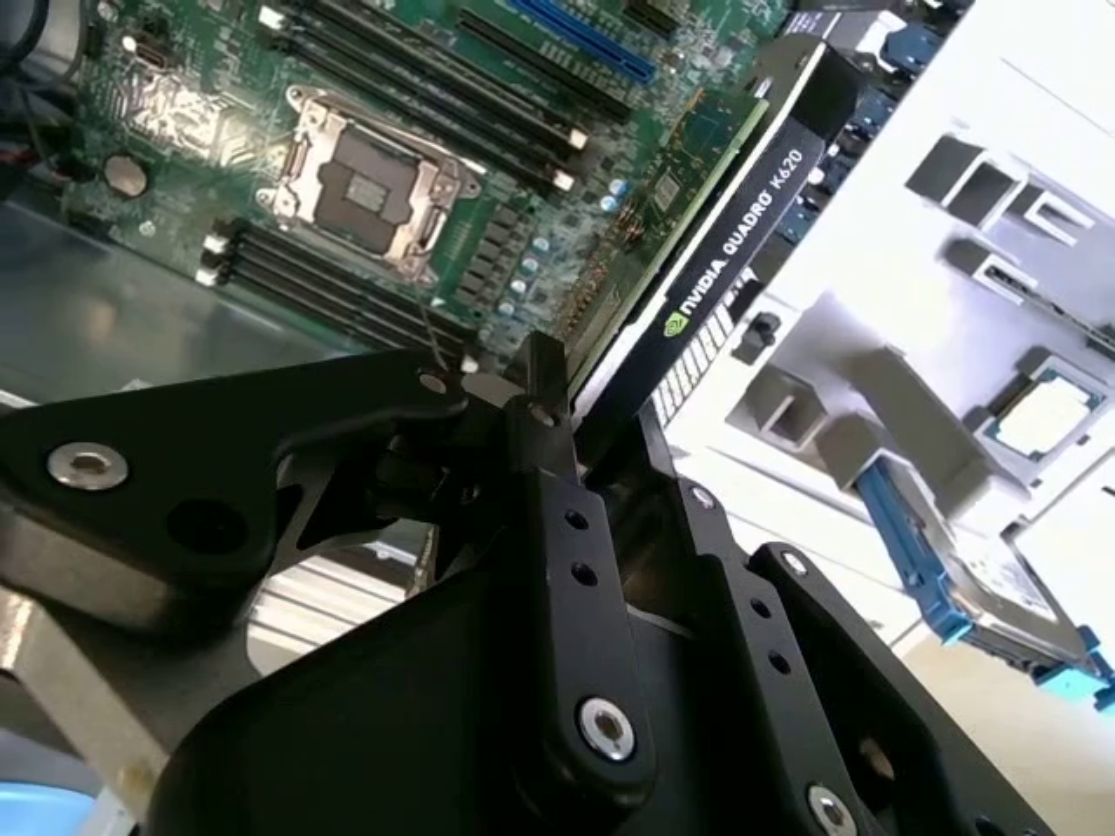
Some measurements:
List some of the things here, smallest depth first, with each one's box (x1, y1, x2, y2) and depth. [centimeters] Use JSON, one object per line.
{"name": "blue plastic object", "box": [882, 24, 943, 77], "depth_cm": 21.1}
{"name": "blue plastic object", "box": [848, 87, 897, 139], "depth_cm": 21.9}
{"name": "blue plastic object", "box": [822, 153, 855, 193], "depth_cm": 23.5}
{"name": "blue plastic object", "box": [777, 200, 821, 246], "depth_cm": 23.6}
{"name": "black RAM slot", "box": [458, 9, 632, 122], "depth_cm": 31.5}
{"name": "blue plastic object", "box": [510, 0, 655, 84], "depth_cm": 31.7}
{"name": "black RAM slot", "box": [298, 26, 556, 167], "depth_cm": 31.9}
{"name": "black RAM slot", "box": [301, 0, 585, 157], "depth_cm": 32.5}
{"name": "black RAM slot", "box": [287, 38, 554, 197], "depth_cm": 32.6}
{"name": "blue plastic object", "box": [855, 460, 972, 644], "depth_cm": 34.2}
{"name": "green computer motherboard", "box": [64, 0, 787, 366], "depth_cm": 35.0}
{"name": "computer processor", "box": [256, 85, 484, 280], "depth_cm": 35.4}
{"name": "black RAM slot", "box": [237, 226, 476, 343], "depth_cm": 36.8}
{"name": "black RAM slot", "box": [235, 244, 463, 355], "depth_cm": 39.0}

